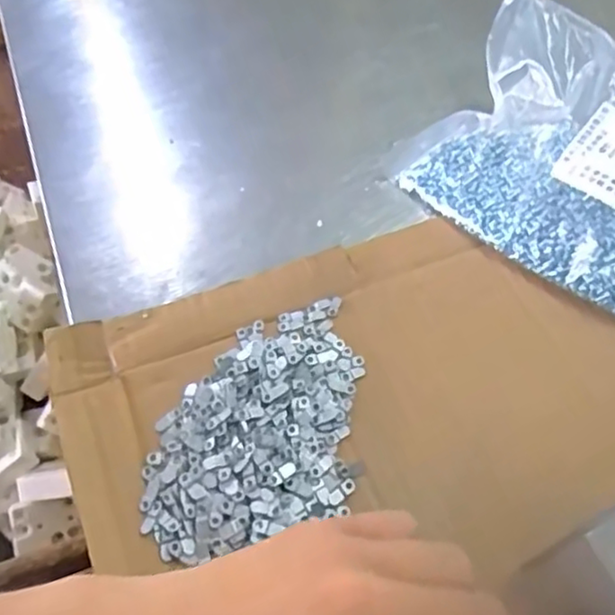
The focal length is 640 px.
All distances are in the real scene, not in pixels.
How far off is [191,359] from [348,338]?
0.244 ft

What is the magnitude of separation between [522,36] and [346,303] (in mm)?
197

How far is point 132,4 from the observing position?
0.46m

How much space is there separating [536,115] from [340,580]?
0.28 m

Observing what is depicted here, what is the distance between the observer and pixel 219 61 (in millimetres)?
424

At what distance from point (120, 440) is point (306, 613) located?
0.421 feet

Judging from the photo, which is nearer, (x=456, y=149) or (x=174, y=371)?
(x=174, y=371)

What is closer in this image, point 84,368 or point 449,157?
point 84,368

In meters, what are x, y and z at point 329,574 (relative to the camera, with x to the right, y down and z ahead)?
(0.007, 0.078, 0.195)

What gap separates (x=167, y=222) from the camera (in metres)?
0.36

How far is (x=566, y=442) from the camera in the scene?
0.30 meters

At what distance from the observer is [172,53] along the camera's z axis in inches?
17.18

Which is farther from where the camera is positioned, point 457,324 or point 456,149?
point 456,149

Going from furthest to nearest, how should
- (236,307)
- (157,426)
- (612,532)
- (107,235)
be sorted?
(107,235) > (236,307) > (157,426) > (612,532)

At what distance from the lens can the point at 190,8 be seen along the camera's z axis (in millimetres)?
460

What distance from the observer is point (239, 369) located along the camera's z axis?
300 mm

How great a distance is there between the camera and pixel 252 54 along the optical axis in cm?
43.2

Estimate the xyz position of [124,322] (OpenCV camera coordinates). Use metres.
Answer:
(-0.085, 0.006, 0.311)

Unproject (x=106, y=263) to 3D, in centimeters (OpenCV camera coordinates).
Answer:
(-10.6, -2.4, 34.9)

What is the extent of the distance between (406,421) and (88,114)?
0.907 feet

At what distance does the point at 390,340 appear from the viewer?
1.028ft

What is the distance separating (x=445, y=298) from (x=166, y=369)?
14.1 centimetres

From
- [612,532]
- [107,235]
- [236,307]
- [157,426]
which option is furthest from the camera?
[107,235]
